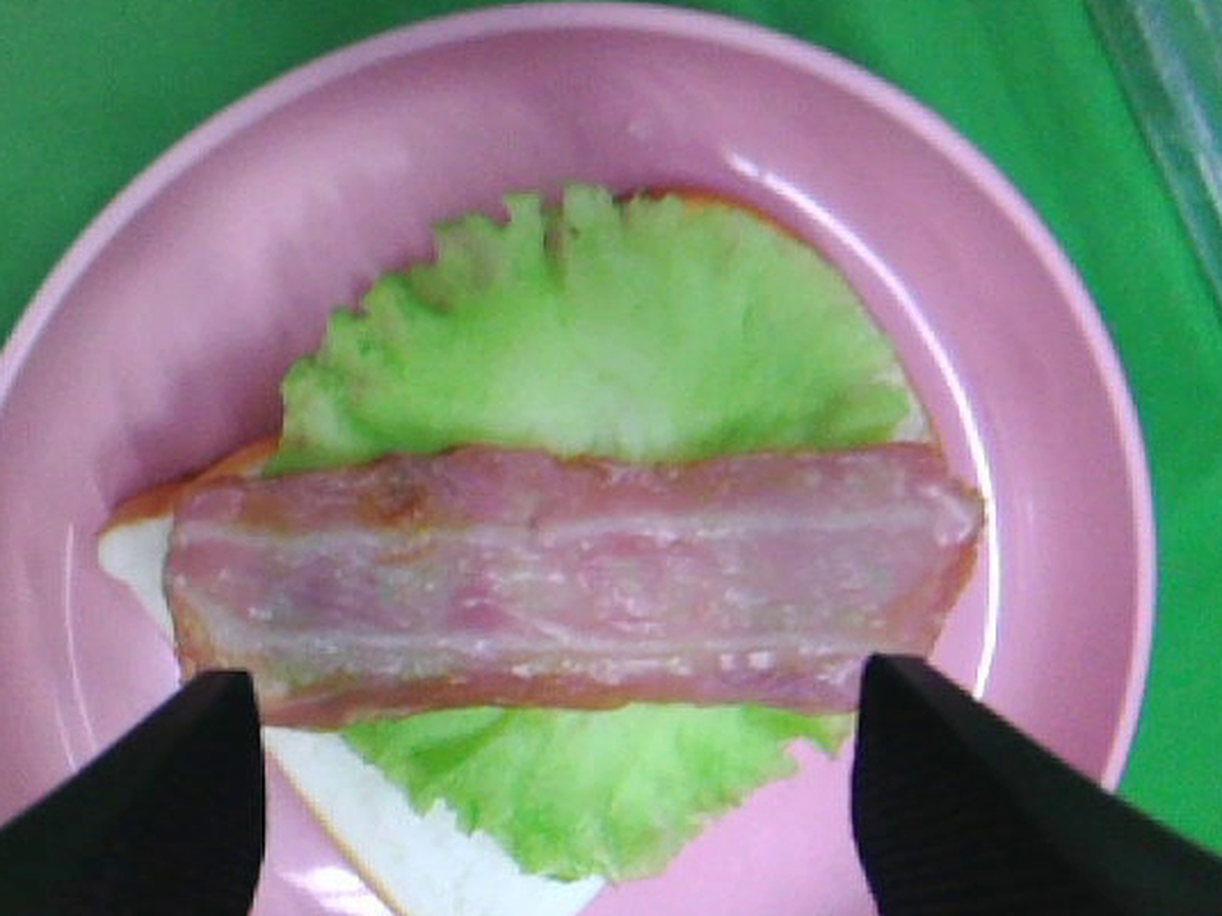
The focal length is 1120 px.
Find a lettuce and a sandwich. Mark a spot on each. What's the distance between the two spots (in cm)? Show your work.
Lettuce: pixel (652, 325), depth ~ 18.8 cm
Sandwich: pixel (581, 531), depth ~ 18.7 cm
Gap in the image plane ~ 3.6 cm
Depth gap = 18.8 - 18.7 = 0.1 cm
Total distance = sqrt(gap in the image plane**2 + depth gap**2) = sqrt(3.6**2 + 0.1**2) = 3.6 cm
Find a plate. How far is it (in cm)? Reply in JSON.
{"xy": [149, 352], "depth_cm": 19.1}
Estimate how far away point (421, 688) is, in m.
0.188
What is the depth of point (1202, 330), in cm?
23.6
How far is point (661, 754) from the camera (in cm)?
20.3
